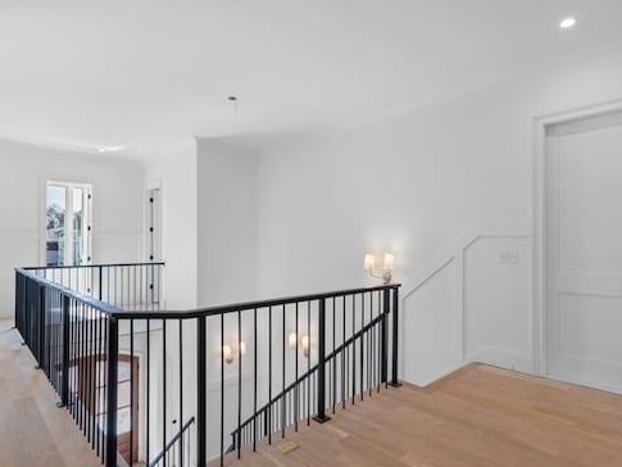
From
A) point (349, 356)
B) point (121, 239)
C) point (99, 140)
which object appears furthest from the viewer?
point (121, 239)

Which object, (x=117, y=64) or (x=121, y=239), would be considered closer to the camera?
(x=117, y=64)

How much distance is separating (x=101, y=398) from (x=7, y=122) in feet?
15.2

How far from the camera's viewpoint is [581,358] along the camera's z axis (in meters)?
3.22

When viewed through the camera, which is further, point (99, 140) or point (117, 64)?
point (99, 140)

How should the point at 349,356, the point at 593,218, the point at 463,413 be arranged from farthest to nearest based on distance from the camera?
the point at 349,356 → the point at 593,218 → the point at 463,413

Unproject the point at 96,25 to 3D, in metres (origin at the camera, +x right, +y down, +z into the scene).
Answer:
(-1.61, -1.58, 3.00)

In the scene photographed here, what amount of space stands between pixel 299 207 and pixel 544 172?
358 centimetres

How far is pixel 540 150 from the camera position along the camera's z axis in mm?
3413

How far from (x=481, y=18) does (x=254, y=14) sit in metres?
1.67

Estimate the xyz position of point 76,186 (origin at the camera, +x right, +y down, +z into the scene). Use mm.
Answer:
(-4349, -863, 7314)

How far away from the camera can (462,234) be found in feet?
13.0

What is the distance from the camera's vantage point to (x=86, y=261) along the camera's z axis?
287 inches

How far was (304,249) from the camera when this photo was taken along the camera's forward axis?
5.99m

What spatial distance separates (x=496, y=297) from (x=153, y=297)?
6200mm

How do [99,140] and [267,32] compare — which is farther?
[99,140]

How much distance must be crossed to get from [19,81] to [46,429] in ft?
11.3

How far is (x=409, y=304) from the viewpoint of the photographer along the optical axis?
176 inches

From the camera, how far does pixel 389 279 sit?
4461 millimetres

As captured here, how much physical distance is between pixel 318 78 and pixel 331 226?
7.42ft

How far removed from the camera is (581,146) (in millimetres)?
3261

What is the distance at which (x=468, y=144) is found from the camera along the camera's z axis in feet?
13.0

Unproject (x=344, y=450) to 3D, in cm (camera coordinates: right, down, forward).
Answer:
(21, 135, 228)
